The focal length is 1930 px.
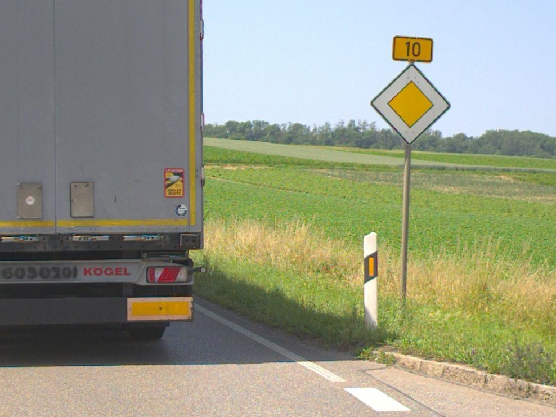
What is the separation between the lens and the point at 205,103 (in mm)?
15700

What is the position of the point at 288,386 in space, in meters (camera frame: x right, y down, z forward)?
(0.08, 1.39, 15.08)

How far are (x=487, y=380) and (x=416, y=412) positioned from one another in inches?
55.4

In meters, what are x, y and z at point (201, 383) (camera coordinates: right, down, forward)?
(-0.61, 1.40, 15.49)

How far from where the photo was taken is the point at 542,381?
14048 mm

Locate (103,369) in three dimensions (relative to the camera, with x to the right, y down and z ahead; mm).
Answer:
(-1488, 1365, 16456)

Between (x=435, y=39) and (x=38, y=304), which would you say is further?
(x=435, y=39)

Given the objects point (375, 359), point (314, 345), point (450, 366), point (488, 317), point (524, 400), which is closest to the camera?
point (524, 400)

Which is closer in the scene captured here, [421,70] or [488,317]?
[421,70]

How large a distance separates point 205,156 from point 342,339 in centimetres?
343

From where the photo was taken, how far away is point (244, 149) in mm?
16024

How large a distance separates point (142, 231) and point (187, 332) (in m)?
2.68

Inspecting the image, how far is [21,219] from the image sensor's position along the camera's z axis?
15.8 m

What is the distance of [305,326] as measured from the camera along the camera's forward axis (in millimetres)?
20117

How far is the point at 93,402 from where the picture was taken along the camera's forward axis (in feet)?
46.0

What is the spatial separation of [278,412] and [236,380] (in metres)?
2.13

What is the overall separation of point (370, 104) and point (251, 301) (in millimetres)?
5819

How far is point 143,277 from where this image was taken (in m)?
16.2

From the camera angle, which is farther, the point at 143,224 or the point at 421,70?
the point at 421,70

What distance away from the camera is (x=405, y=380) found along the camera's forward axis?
15.5 m

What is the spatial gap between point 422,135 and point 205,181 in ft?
12.9

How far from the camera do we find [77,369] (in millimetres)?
16439

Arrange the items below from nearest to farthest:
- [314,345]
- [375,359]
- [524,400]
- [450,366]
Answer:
[524,400], [450,366], [375,359], [314,345]
